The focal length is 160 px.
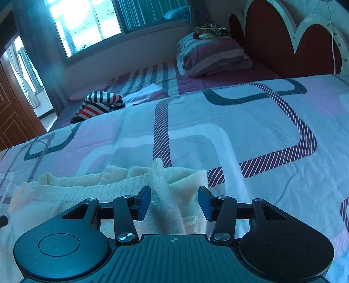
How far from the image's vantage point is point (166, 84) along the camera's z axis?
1.081m

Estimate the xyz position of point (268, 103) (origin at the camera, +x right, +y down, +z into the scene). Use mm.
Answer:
(172, -86, 251)

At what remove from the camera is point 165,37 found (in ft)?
4.581

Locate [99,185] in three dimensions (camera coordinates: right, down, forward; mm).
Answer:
(-82, 39, 166)

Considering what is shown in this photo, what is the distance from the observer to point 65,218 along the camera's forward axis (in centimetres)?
6.5

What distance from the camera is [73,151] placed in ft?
0.950

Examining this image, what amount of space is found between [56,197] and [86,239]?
0.159 metres

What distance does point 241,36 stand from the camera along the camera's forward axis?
3.630 feet

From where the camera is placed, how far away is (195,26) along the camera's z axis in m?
1.281

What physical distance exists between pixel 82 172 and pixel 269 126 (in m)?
0.302

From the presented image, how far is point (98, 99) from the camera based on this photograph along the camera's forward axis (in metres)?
0.796

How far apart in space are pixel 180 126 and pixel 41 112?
443.1cm

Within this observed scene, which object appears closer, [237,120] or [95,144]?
[237,120]

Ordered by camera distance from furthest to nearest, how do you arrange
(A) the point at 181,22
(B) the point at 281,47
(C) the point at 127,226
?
1. (A) the point at 181,22
2. (B) the point at 281,47
3. (C) the point at 127,226

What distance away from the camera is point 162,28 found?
1333 millimetres

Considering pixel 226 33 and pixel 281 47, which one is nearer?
pixel 281 47

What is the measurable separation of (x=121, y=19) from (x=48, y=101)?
116.99 inches
